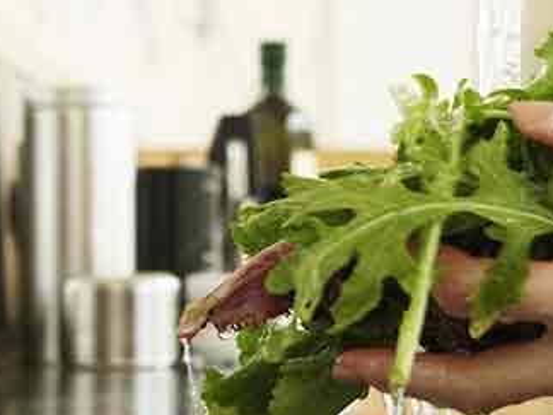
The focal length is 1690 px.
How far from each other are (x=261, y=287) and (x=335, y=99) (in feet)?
12.9

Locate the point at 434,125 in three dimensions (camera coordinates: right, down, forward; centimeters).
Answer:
(5, -3, 57)

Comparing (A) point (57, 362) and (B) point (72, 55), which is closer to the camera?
(A) point (57, 362)

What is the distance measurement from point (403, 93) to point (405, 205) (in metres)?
0.09

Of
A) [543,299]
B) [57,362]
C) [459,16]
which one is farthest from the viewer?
[459,16]

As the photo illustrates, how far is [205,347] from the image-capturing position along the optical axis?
183cm

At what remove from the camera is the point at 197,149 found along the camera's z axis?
423 cm

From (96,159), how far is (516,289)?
1686 mm

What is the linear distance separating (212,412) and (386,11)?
12.7 feet

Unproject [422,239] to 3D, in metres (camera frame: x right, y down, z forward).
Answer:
(0.04, 0.01, 0.52)

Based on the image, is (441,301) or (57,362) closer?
(441,301)

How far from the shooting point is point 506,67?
738 millimetres

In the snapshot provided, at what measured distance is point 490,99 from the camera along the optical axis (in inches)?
23.4

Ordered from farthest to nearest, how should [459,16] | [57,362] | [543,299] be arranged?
[459,16] → [57,362] → [543,299]

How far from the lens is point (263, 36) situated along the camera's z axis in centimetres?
464

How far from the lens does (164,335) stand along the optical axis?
1.98m

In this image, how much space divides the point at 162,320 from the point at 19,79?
2.14 ft

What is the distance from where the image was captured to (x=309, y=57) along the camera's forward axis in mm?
4525

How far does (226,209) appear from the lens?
265 cm

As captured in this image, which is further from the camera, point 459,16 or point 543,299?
point 459,16

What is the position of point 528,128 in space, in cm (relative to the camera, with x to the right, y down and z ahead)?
(8, -3, 54)

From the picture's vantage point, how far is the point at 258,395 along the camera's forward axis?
60cm

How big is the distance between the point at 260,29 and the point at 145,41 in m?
0.33
